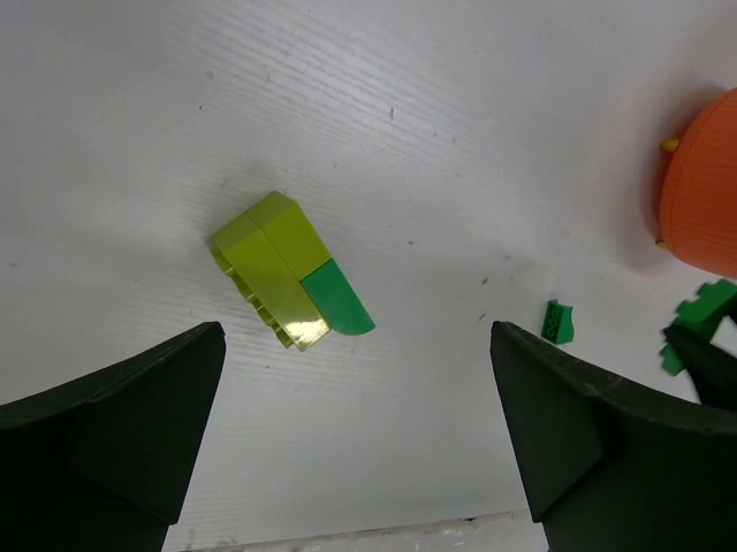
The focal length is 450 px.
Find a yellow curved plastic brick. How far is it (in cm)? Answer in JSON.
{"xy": [244, 253], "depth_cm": 18.9}
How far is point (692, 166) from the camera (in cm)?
32.0
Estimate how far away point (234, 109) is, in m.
0.196
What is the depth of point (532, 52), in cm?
26.0
